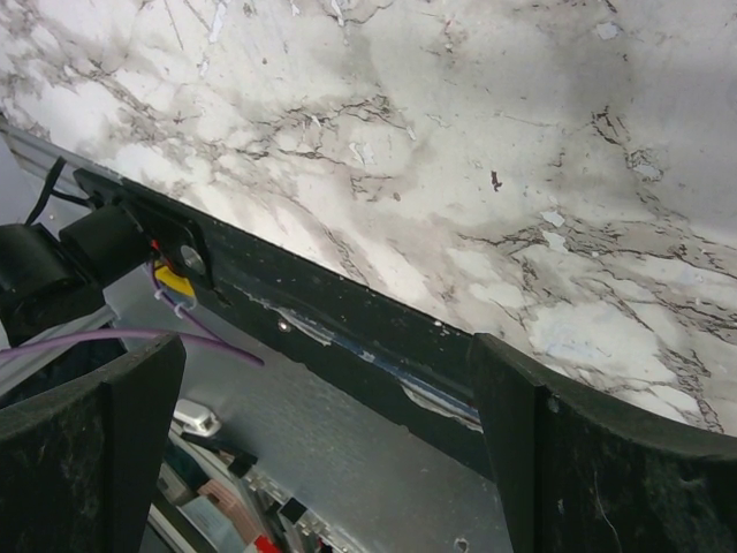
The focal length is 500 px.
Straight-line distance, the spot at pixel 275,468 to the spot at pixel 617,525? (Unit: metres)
0.683 m

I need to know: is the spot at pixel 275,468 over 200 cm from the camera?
No

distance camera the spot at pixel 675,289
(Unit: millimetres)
180 mm

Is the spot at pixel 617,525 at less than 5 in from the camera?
Yes

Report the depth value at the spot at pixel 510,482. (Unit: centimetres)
11.6 cm

